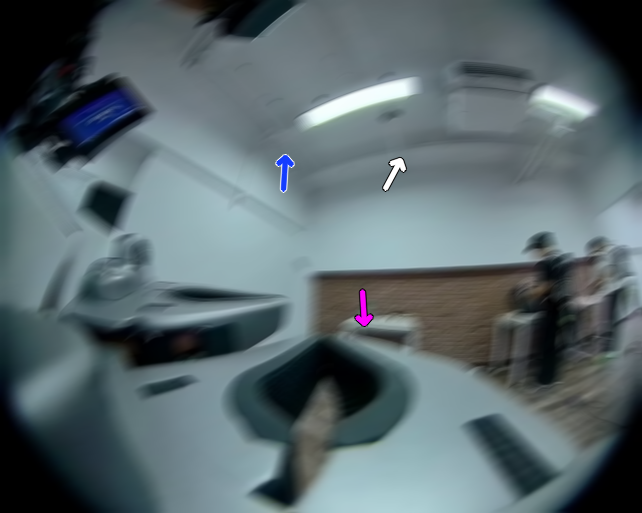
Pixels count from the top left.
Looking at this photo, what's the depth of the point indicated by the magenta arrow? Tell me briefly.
The point indicated by the magenta arrow sits about 1.67 metres away.
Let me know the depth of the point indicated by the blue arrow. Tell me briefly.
I'd estimate 2.29 metres.
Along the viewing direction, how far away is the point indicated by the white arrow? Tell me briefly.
Estimated at 2.05 metres.
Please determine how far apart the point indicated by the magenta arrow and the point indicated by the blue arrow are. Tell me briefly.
Around 2.81 metres, point to point.
